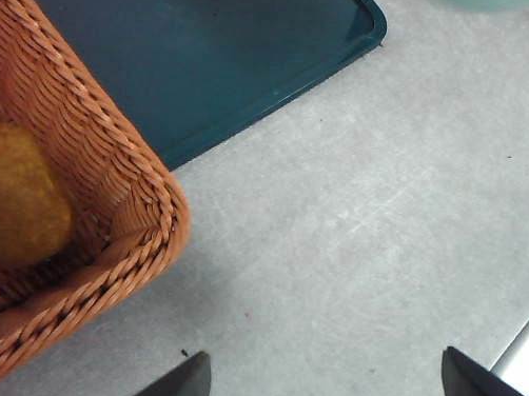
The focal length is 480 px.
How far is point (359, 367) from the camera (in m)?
0.319
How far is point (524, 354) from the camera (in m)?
0.371
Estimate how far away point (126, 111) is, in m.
0.307
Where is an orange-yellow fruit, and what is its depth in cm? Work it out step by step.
Location: (15, 205)
Edges: (28, 132), (28, 265)
Span in the image = 265 - 132 = 133 px
Actual span ≈ 6.7 cm
Distance = focal length × actual span / span in the image = 480 × 6.7 / 133 = 24.2 cm
